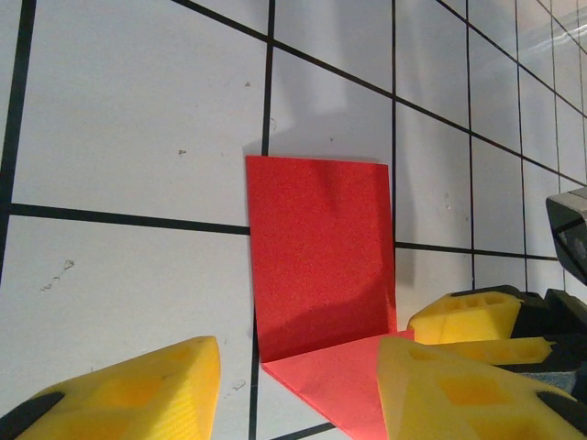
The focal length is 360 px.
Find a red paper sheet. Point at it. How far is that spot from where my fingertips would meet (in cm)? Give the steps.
Where the fingertips would meet: pixel (297, 354), depth: about 9.4 cm
Red paper sheet: pixel (321, 213), depth: about 19.9 cm
Forward = object depth - fingertip depth = 19.9 - 9.4 = 10.5 cm
Right of the fingertips: about 1.5 cm
Down from the fingertips: about -3.9 cm
Total distance = sqrt(forward^2 + right^2 + down^2) = sqrt(10.5^2 + 1.5^2 + (-3.9)^2) = 11.3 cm
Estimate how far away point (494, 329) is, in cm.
20.4
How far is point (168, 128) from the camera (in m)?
0.15
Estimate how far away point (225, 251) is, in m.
0.16
